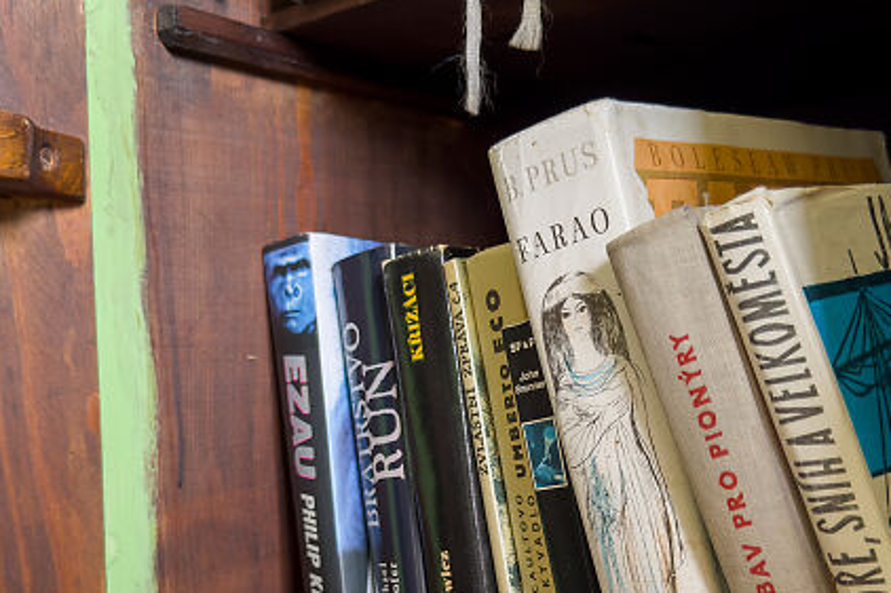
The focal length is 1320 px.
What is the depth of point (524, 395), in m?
0.450
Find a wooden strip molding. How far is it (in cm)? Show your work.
Location: (277, 58)
Edge pixels: (155, 20), (457, 112)
Size in pixels = √((457 − 155)² + (112 − 20)²) = 316 px
Physical size ≈ 12.6 cm
Distance = focal length × physical size / size in pixels = 1320 × 12.6 / 316 = 52.6 cm
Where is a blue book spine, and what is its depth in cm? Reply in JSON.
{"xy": [326, 471], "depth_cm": 52.2}
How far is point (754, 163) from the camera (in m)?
0.467
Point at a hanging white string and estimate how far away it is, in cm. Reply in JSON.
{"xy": [474, 30], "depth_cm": 45.4}
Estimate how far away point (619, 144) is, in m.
0.410
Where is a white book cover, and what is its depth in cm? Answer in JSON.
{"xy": [636, 442], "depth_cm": 40.8}
